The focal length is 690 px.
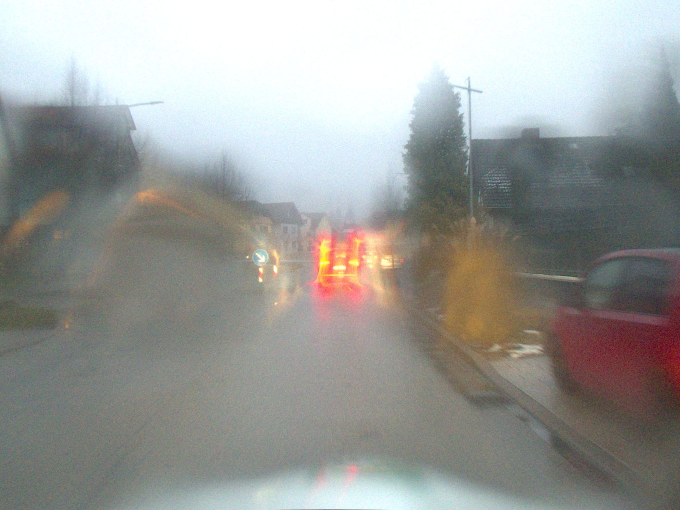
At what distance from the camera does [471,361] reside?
31.6ft

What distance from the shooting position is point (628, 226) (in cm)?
1477

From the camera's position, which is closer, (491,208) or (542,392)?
(542,392)

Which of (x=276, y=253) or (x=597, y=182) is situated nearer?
(x=276, y=253)

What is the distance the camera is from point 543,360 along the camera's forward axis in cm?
908

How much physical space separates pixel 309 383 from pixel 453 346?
11.8 feet

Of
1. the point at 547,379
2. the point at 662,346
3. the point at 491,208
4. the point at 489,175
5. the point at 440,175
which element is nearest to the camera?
the point at 662,346

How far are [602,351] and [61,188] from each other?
22.9m

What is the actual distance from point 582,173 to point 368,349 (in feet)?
110

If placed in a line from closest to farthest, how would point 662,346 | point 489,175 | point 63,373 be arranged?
point 662,346 → point 63,373 → point 489,175

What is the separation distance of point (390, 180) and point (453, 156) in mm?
4441

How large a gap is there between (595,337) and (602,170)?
37.3m

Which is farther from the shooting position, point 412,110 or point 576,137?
point 576,137

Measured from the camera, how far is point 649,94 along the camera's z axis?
48.6 metres

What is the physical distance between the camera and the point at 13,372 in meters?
9.30

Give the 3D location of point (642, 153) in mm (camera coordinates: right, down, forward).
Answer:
(18169, -5804, 41498)

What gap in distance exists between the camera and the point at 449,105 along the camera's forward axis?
37.8 meters

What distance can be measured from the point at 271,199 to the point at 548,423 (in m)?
20.3

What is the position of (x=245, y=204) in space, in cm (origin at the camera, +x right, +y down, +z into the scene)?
(-359, -183, 2584)

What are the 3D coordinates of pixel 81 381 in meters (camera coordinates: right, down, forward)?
(-3.25, 1.52, 8.60)

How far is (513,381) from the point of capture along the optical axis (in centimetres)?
816

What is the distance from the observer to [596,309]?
661cm

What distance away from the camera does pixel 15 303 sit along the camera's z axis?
18200 millimetres
